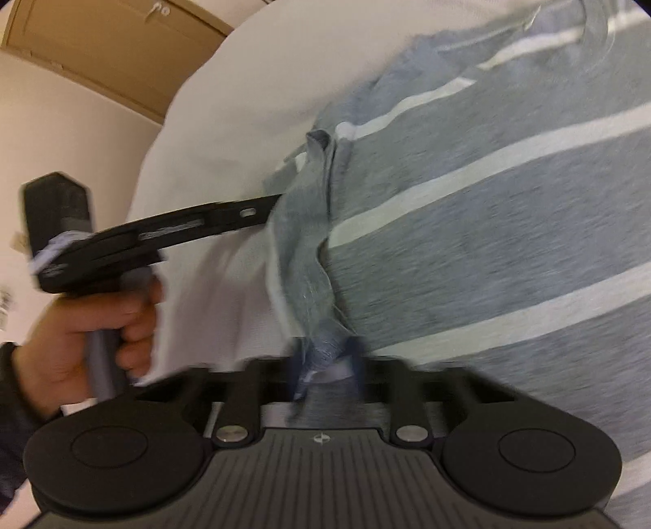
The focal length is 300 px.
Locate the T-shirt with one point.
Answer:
[488,228]

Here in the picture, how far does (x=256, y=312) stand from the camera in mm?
192

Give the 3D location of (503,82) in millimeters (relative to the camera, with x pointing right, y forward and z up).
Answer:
(102, 123, 108)

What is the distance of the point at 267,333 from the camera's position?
0.182 m

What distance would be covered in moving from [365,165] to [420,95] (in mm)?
61

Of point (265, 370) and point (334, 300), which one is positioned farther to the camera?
point (334, 300)

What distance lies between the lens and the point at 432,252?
0.131m

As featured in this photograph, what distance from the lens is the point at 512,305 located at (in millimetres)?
102

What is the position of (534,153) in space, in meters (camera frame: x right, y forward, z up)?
(0.097, 0.106, 0.056)

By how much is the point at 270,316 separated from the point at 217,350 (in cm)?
6.1

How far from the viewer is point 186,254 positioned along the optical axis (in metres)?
0.286

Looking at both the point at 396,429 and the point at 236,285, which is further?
the point at 236,285

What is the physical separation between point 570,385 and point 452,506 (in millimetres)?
79

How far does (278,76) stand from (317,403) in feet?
1.072

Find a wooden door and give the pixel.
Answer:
[102,53]

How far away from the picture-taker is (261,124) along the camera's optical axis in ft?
0.891

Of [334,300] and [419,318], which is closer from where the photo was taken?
[419,318]

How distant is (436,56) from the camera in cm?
15.8

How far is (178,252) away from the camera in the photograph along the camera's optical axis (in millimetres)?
301
